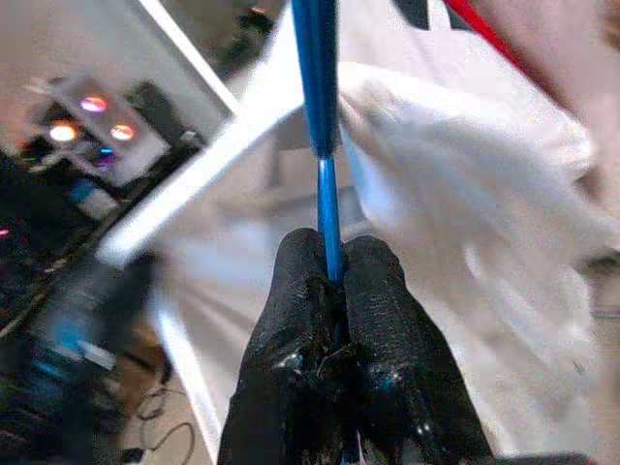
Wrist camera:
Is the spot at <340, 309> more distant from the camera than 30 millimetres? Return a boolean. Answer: True
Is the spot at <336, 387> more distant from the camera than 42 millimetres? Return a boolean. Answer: True
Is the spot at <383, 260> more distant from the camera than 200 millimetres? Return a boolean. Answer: False
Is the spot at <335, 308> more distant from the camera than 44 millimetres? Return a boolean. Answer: True
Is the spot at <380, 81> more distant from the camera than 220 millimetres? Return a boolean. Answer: False
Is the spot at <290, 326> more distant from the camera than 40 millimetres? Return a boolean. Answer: True
